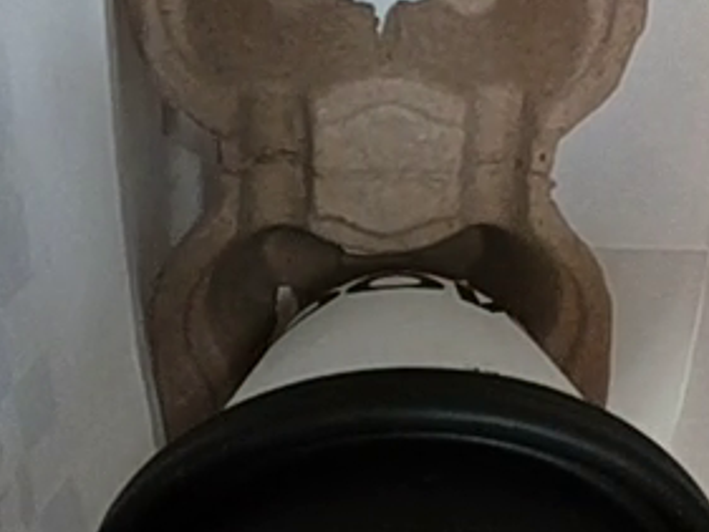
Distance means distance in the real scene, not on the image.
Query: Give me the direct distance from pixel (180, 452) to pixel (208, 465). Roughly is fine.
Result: 4 mm.
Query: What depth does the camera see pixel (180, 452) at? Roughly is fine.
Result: 86 mm.
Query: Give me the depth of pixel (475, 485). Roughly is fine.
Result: 81 mm.
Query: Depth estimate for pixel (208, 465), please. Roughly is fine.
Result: 85 mm.
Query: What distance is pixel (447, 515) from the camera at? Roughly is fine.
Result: 76 mm.
